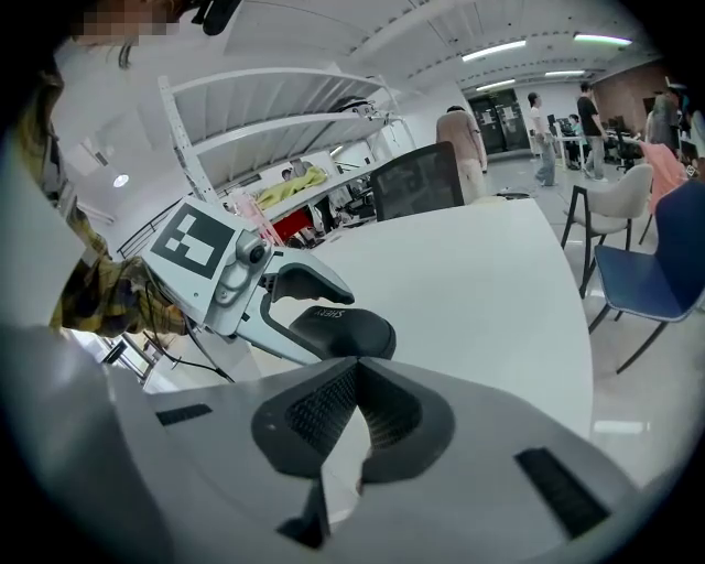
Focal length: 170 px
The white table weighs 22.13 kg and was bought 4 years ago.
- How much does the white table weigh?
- 22.13 kg
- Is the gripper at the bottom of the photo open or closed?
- Nearly closed, tips touching
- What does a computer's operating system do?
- It manages the computer's hardware and lets other programs run.
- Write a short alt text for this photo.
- Two grippers above a white table in a busy, brightly lit workspace.
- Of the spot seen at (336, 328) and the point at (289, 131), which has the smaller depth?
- The spot seen at (336, 328) is closer.
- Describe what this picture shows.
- A fisheye view over a gripper shows a white table, a second hand-held gripper with a black-and-white square marker, and a bright room with chairs, shelves and several people in the background.
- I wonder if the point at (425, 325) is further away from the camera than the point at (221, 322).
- Yes
